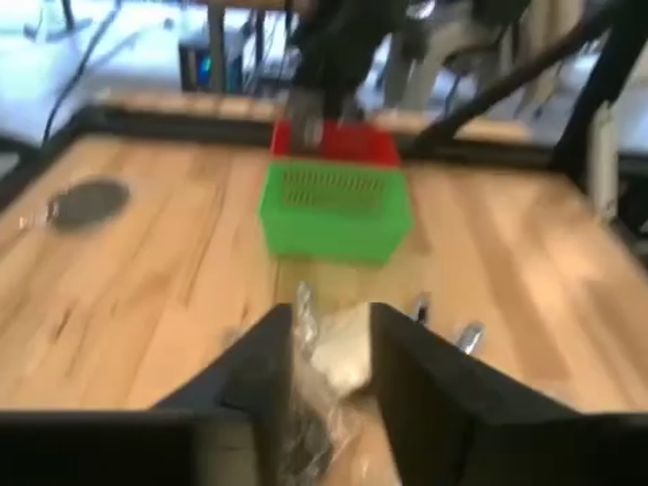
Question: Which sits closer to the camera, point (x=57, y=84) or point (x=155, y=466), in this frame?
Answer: point (x=155, y=466)

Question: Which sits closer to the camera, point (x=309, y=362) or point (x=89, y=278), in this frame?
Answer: point (x=309, y=362)

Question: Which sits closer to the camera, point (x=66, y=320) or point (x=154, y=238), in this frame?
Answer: point (x=66, y=320)

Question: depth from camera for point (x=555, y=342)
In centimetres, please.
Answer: 40.3 cm

